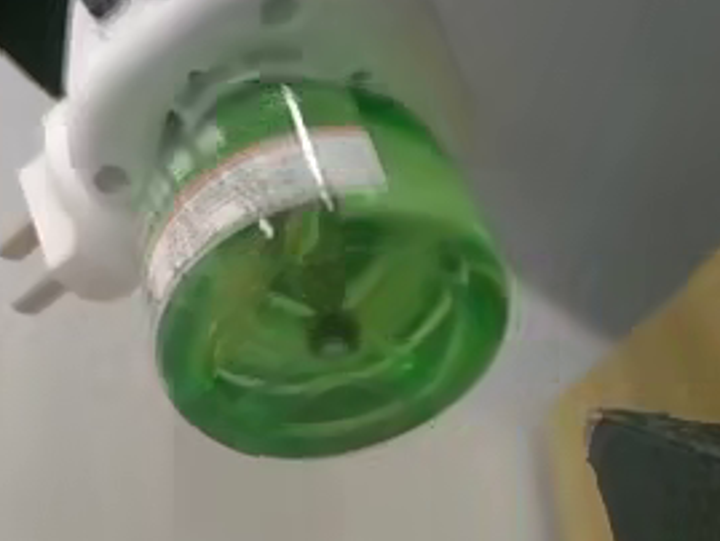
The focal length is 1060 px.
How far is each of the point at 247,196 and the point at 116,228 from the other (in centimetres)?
3.7

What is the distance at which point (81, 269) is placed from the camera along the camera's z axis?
161 millimetres

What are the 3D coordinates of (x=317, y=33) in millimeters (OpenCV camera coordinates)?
(-6, -31, 143)

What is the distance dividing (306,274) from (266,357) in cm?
1.3

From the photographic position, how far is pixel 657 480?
97mm

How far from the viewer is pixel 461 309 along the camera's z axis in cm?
13.5

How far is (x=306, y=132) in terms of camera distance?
13.1 cm

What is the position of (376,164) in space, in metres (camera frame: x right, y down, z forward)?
(0.001, -0.012, 0.129)

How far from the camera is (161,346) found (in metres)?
0.130

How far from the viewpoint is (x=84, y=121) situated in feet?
0.476

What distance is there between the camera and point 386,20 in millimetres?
145

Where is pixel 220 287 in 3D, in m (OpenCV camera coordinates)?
(-0.017, 0.002, 0.127)

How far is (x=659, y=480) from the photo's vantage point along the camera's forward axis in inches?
3.79

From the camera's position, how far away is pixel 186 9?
13.8 cm
